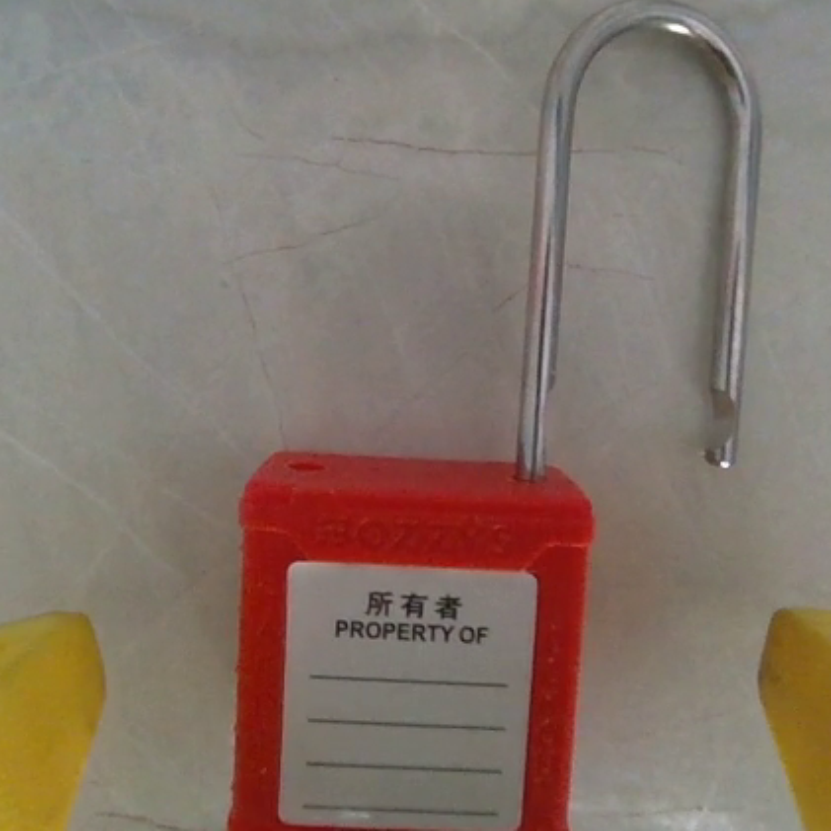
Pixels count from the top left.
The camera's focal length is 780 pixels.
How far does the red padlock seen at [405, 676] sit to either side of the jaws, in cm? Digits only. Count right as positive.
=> -0.3
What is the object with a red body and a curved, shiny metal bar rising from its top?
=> An open padlock
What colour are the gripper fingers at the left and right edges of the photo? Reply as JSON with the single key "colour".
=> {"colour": "yellow"}
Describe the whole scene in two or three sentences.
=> A red padlock with its metal shackle swung open lies on a pale, greyish surface marked with thin cracks and streaks. Its front has a white label with Chinese characters, the words "PROPERTY OF" and blank lines below. Yellow gripper fingers show at the left and right edges.
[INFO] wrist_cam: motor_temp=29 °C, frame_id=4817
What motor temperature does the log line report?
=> 29 °C
